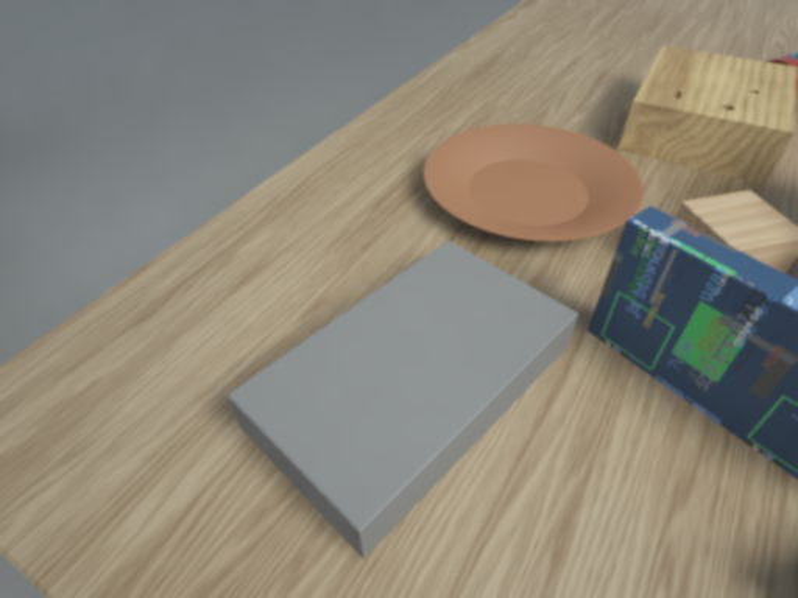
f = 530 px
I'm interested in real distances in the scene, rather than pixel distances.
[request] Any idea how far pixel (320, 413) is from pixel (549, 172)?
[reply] 29.2 centimeters
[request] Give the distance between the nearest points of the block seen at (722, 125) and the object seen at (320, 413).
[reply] 22.7 centimeters
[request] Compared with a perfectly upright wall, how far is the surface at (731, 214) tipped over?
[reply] 90°
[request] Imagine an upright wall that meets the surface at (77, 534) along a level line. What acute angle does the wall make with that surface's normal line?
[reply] 0°
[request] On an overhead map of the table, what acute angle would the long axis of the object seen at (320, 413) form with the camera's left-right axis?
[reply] 46°
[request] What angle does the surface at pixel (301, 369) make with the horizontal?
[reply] 0°
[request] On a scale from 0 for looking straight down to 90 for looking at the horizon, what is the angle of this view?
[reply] 45°
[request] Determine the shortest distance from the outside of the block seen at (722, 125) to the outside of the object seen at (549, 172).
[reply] 3.1 centimeters
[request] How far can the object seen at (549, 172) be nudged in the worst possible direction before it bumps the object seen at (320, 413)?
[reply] 3.6 centimeters
